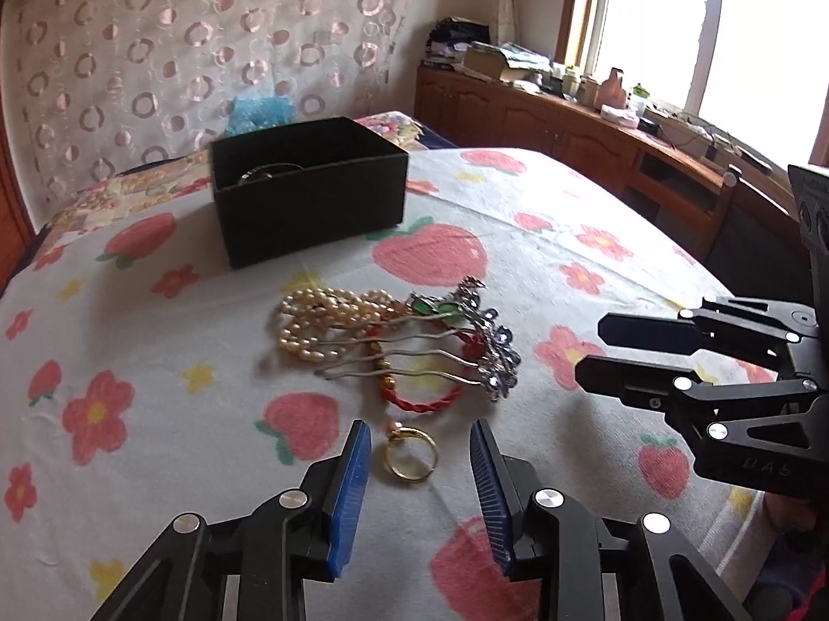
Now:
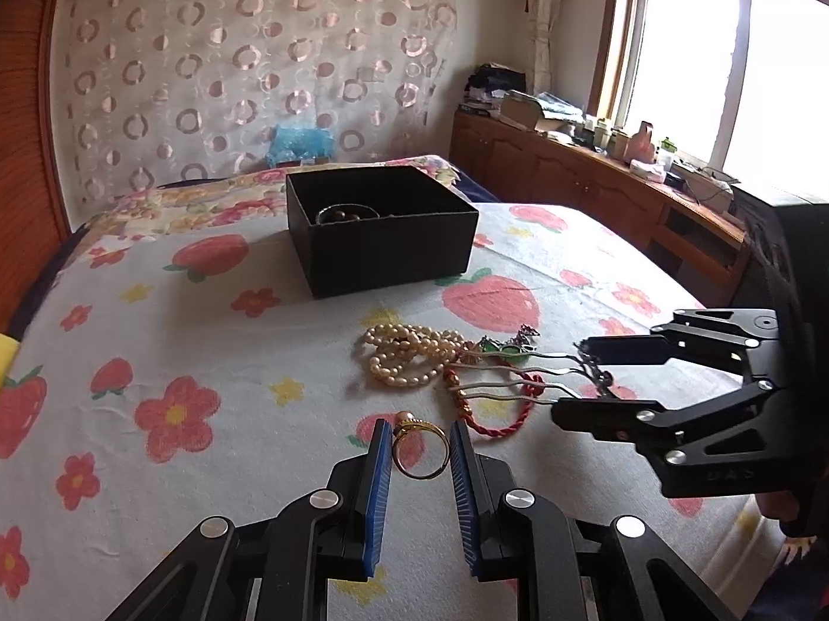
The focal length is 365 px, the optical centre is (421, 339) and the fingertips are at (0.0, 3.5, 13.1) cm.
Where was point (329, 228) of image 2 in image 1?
[239, 190]
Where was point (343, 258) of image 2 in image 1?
[257, 220]
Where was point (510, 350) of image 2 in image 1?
[447, 307]
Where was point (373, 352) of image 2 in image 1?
[289, 322]
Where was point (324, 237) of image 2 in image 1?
[233, 200]
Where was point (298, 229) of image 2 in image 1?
[215, 196]
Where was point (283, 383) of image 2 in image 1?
[194, 368]
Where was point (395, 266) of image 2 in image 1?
[318, 224]
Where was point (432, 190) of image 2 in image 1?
[363, 138]
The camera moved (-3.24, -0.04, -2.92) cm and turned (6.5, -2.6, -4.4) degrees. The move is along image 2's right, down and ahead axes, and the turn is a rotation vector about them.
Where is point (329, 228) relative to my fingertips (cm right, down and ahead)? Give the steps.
Same point in image 1: (239, 190)
Lens distortion: too large to triangulate
Depth ≈ 21.5 cm
Right of the camera ≈ -5.7 cm
Down from the camera ≈ -7.0 cm
Offset = (right, down, depth) − fingertips = (-5.7, -7.0, 21.5) − (0.0, 3.5, 13.1) = (-5.7, -10.5, 8.4) cm
Between the fingers? no
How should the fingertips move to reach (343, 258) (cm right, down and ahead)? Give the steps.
Same point in image 1: (257, 220)
Lens distortion: too large to triangulate
Depth ≈ 23.5 cm
Right of the camera ≈ -5.2 cm
Down from the camera ≈ -5.5 cm
Offset = (right, down, depth) − fingertips = (-5.2, -5.5, 23.5) − (0.0, 3.5, 13.1) = (-5.2, -9.0, 10.4) cm
Between the fingers? no
